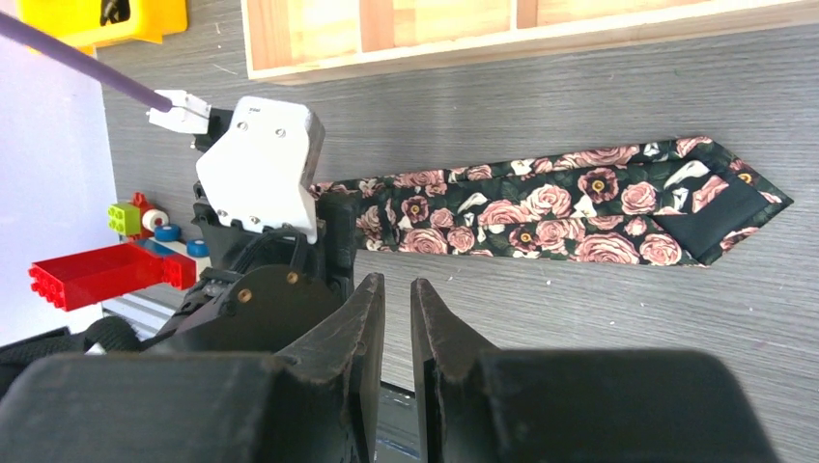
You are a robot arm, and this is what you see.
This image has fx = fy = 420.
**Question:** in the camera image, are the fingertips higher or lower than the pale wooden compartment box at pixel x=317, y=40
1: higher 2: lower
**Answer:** 2: lower

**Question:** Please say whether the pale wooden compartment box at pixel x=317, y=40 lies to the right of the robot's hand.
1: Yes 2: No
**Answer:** 2: No

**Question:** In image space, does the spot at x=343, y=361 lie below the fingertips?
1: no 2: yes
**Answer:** 2: yes

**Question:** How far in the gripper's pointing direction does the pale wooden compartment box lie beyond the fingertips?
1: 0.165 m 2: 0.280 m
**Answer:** 2: 0.280 m

